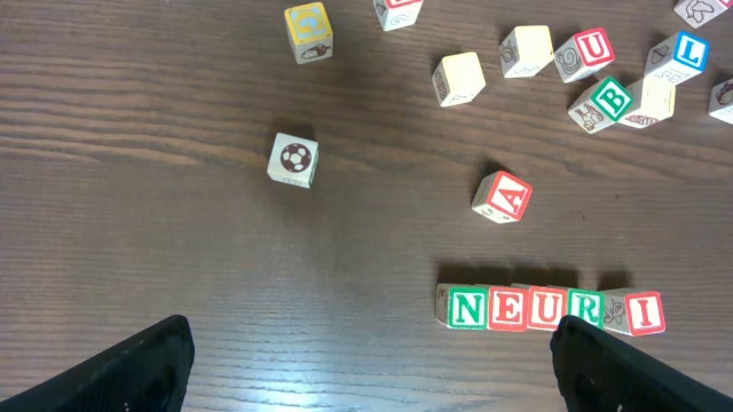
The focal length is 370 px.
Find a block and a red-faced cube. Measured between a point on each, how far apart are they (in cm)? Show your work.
Block: pixel (306, 17), depth ≈ 27.7 cm
Red-faced cube: pixel (502, 196), depth ≈ 27.8 cm
Difference across the image ≈ 19.8 cm
Depth difference = 27.8 − 27.7 = 0.1 cm
Distance = √(difference across the image² + depth difference²) = √(19.8² + 0.1²) = 19.8 cm
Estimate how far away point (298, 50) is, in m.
0.284
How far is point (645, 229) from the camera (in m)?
0.323
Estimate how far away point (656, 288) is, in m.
0.317
